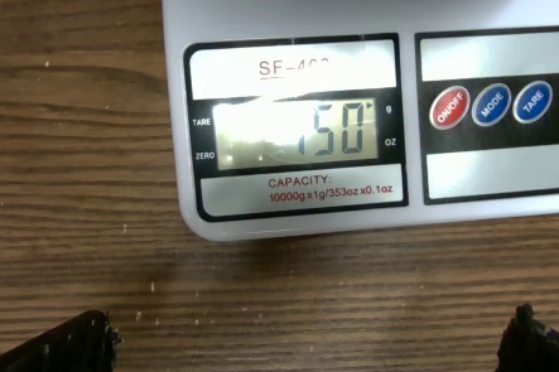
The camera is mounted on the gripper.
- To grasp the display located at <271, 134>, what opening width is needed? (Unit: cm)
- Approximately 2.0 centimeters.
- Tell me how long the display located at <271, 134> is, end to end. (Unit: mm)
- 51 millimeters, roughly.
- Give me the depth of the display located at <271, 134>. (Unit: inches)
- About 5.1 inches.
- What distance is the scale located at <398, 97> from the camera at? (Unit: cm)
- Maybe 13.2 centimeters.
